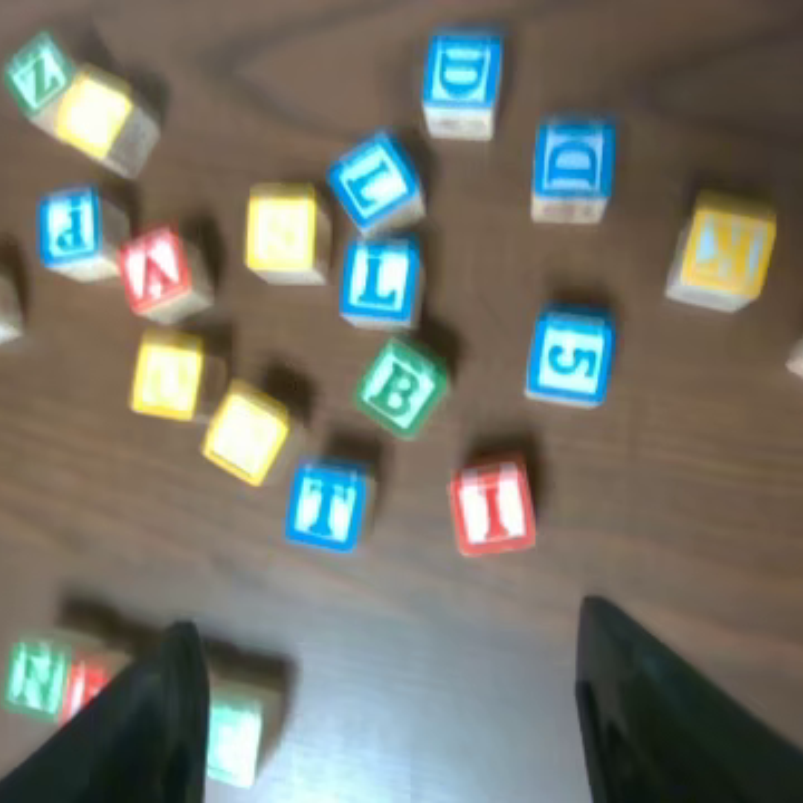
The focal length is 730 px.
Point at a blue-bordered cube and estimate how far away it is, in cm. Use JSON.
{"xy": [460, 68], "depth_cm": 30.2}
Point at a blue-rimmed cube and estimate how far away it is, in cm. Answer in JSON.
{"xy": [576, 148], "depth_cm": 29.1}
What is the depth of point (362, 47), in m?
0.343
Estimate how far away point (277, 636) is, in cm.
33.1
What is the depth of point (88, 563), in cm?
35.2
